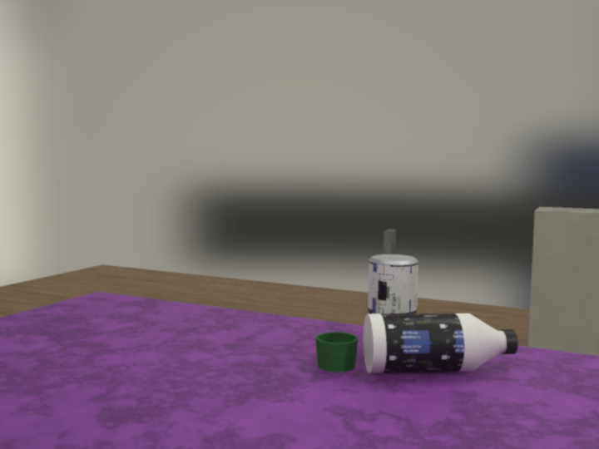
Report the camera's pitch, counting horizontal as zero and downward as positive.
roughly 6°
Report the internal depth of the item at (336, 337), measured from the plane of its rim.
roughly 3.4 cm
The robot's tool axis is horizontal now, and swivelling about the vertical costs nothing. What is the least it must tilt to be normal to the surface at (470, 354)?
roughly 8°
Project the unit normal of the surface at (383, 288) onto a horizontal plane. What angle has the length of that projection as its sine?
roughly 90°
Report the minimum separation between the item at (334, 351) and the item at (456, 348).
roughly 0.9 cm
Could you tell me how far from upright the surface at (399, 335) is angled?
roughly 31°
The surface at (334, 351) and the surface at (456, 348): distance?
roughly 14.1 cm
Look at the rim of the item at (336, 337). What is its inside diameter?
roughly 4.5 cm
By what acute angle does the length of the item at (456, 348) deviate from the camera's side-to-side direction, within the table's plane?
roughly 4°
